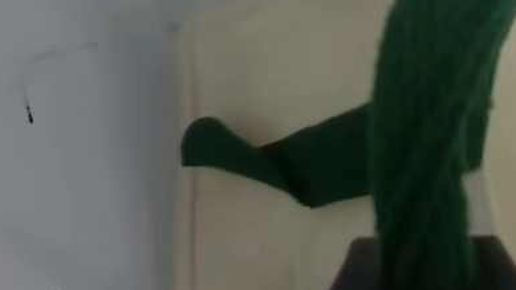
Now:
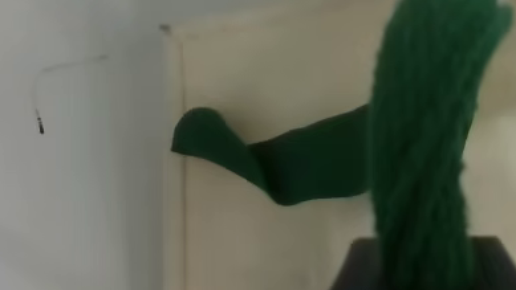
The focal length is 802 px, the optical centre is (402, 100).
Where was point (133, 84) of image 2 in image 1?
[126, 71]
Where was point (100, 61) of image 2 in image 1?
[92, 48]
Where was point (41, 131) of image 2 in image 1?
[31, 121]
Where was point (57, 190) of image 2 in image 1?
[50, 179]
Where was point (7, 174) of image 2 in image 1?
out of view
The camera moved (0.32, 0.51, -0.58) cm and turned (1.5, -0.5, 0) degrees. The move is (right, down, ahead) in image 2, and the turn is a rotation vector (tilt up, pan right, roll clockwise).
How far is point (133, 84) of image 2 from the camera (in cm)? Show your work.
In image 1: (126, 71)
Lens distortion: small
With the camera's turn undone = (126, 71) rotated by (-1.5, 0.5, 0) degrees = (134, 92)
Shift in y = 92 - 84 = 8 px, too small to triangulate
Depth ≈ 47.9 cm
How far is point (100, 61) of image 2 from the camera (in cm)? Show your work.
In image 1: (92, 48)
Lens distortion: small
With the camera's turn undone = (92, 48) rotated by (-1.5, 0.5, 0) degrees = (100, 69)
Shift in y = 69 - 61 = 8 px, too small to triangulate
Depth ≈ 48.0 cm
